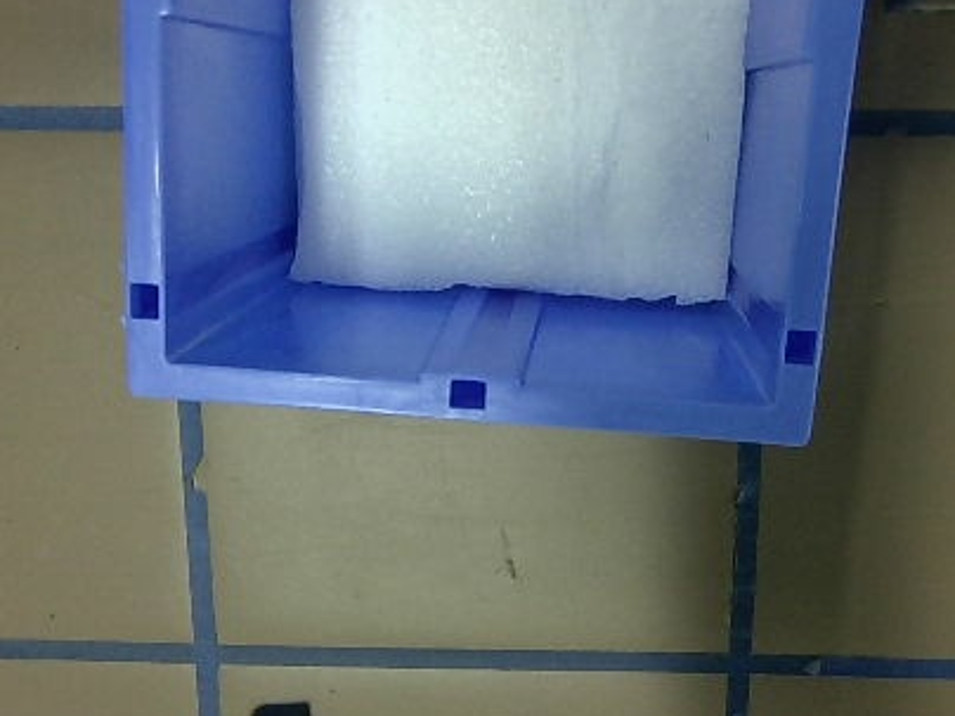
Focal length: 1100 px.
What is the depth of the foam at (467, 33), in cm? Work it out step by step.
Real size ~ 16.0 cm
Endpoints: (294, 33), (743, 33)
Apparent size = 743 - 294 = 449 px
Distance from the camera = focal length * real size / apparent size = 1100 * 16.0 / 449 = 39.2 cm
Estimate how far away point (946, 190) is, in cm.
43.8
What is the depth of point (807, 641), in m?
0.48
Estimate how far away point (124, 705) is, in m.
0.50
